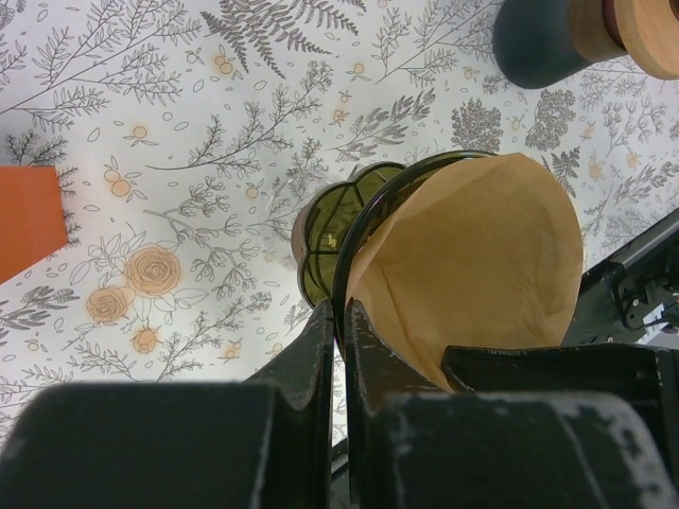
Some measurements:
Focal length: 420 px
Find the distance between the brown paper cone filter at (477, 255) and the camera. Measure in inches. 8
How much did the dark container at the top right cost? Can't tell from the photo
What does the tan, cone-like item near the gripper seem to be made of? It seems to be made of thin brown paper.
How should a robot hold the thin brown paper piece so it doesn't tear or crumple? Gently, with a light grip
